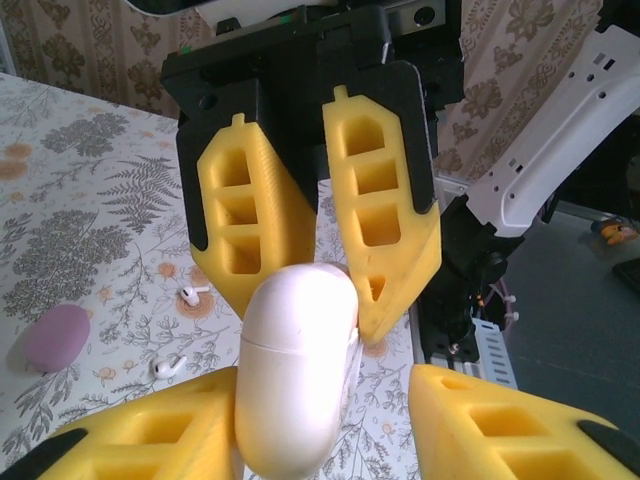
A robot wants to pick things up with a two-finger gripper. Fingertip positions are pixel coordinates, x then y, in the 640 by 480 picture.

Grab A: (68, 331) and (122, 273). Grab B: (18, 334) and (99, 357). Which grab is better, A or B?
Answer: B

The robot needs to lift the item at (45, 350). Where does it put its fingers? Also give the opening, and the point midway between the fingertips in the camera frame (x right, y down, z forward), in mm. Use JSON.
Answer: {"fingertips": [[32, 384], [88, 309]], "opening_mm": 79, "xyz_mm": [-239, 94, 353]}

